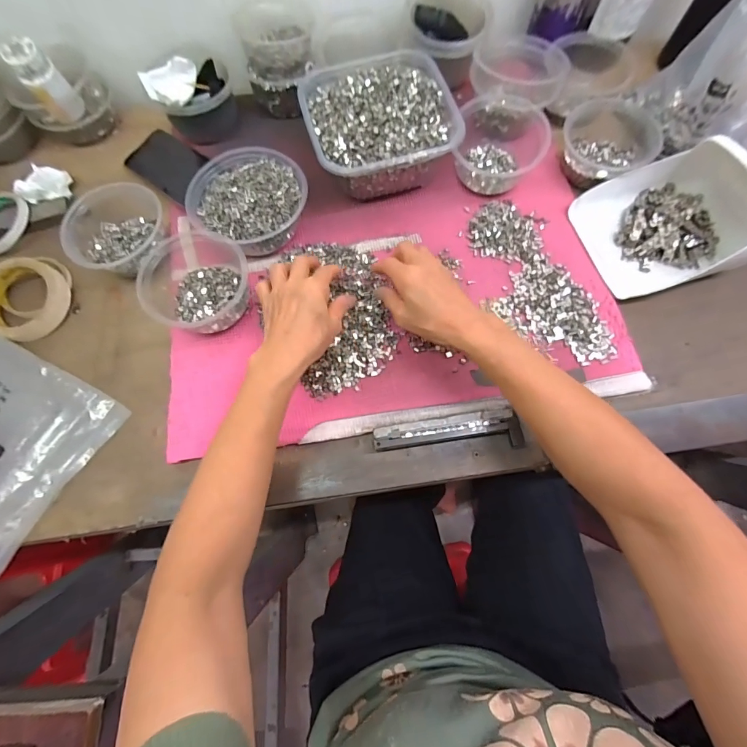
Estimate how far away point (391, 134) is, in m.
0.447
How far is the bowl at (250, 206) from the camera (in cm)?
46.8
